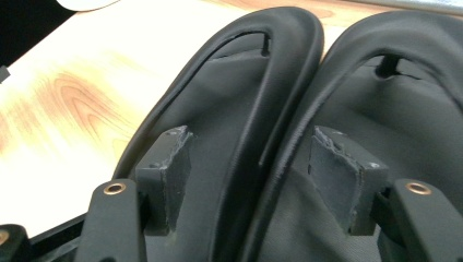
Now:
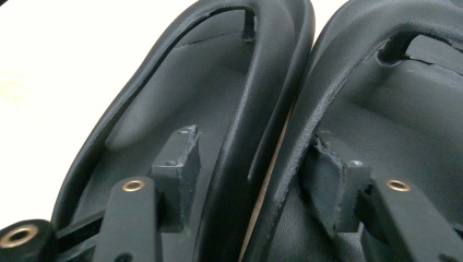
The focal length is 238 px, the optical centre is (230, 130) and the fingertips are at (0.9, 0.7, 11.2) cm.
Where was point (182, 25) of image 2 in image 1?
[214, 45]
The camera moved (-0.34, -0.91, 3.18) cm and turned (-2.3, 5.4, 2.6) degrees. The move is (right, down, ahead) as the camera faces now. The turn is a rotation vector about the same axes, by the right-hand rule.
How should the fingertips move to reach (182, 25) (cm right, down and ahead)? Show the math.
In image 1: (214, 45)
Lens distortion: small
Without the rotation = (214, 45) rotated by (2.3, -5.4, -2.6) degrees = (187, 34)
Shift in y = 34 - 25 = 9 px, too small to triangulate
Depth by eye ≈ 15.5 cm
Right of the camera = (x - centre x) · depth / focal length = (182 - 230) · 15.5 / 238 = -3.1 cm
Down from the camera = (y - centre y) · depth / focal length = (25 - 130) · 15.5 / 238 = -6.8 cm
Offset = (right, down, depth) - fingertips = (-3.1, -6.8, 15.5) - (0.9, 0.7, 11.2) = (-4.0, -7.5, 4.3) cm
Would closing now pinch that exact spot? no
